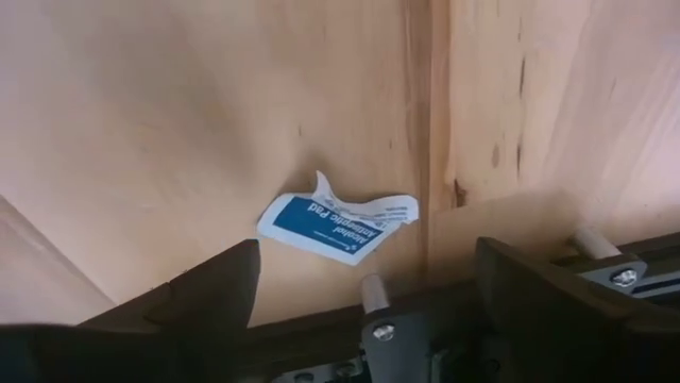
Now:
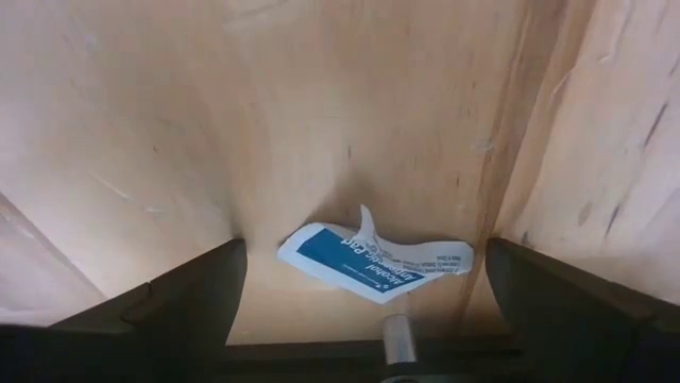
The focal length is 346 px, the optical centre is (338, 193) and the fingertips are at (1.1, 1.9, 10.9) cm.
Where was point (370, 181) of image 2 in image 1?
[322, 153]
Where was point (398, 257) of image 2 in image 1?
[355, 211]
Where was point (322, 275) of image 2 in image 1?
[298, 244]
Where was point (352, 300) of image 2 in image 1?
[329, 266]
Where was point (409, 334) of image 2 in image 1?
[382, 289]
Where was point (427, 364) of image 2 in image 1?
[398, 306]
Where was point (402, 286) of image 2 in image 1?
[367, 245]
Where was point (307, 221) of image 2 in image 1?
[276, 196]
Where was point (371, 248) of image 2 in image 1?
[330, 205]
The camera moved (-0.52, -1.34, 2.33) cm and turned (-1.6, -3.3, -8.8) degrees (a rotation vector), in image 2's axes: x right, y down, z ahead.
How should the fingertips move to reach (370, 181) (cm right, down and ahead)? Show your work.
In image 1: (322, 153)
Lens distortion: small
Corrected for the turn = (322, 153) rotated by (1.6, 3.3, 8.8) degrees = (349, 143)
Parallax in y = 143 - 181 = -38 px
Pixels from centre = 143 - 193 = -50 px
Depth = (focal length * move down - pixels from centre * move ahead) / parallax = (346 * (-1.34) - (-50) * 2.33) / (-38) = (-463.64 - (-116.5)) / (-38) = -347.14 / (-38) = 9.1 cm
Right of the camera = (x - centre x) * depth / focal length = (370 - 338) * 9.1 / 346 = 0.8 cm
Down from the camera = (y - centre y) * depth / focal length = (181 - 193) * 9.1 / 346 = -0.3 cm
From the fingertips = (right, down, depth) - fingertips = (0.8, -0.3, 9.1) - (1.1, 1.9, 10.9) = (-0.3, -2.2, -1.8) cm
Is that point where the fingertips would close? no
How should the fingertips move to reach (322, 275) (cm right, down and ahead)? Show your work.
In image 1: (298, 244)
Lens distortion: small
Corrected for the turn = (298, 244) rotated by (1.6, 3.3, 8.8) degrees = (312, 229)
Parallax in y = 229 - 275 = -46 px
Pixels from centre = 229 - 193 = 36 px
Depth = (focal length * move down - pixels from centre * move ahead) / parallax = (346 * (-1.34) - 36 * 2.33) / (-46) = (-463.64 - 83.88) / (-46) = -547.52 / (-46) = 11.9 cm
Right of the camera = (x - centre x) * depth / focal length = (322 - 338) * 11.9 / 346 = -0.6 cm
Down from the camera = (y - centre y) * depth / focal length = (275 - 193) * 11.9 / 346 = 2.8 cm
From the fingertips = (right, down, depth) - fingertips = (-0.6, 2.8, 11.9) - (1.1, 1.9, 10.9) = (-1.7, 0.9, 1.0) cm
Is that point where the fingertips would close? maybe
